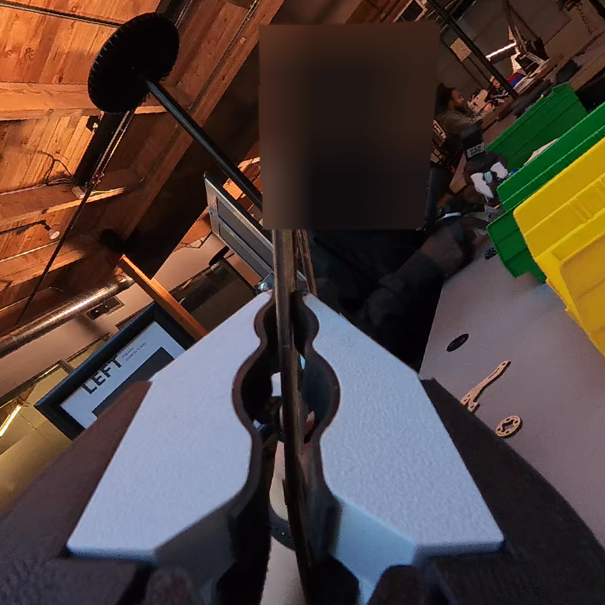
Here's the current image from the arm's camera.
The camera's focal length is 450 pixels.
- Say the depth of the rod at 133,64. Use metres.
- 1.666 m
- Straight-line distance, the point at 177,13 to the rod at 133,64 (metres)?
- 2.410 m
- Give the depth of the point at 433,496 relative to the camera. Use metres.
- 0.070 m
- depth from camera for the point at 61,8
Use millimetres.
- 3312 mm
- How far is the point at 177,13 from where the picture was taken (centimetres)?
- 362.4 cm
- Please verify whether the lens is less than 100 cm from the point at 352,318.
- yes
